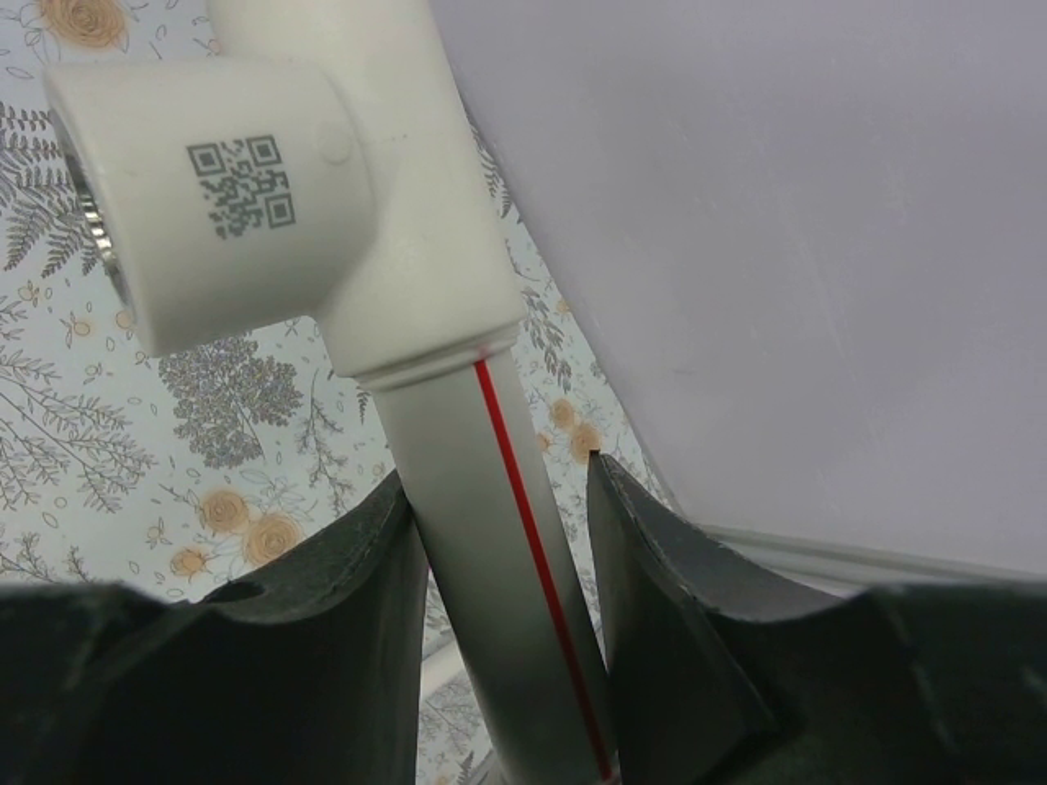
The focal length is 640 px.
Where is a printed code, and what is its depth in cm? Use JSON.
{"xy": [241, 172], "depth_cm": 7.5}
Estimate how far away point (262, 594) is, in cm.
7.3
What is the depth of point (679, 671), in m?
0.067
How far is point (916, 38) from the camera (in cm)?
33.5
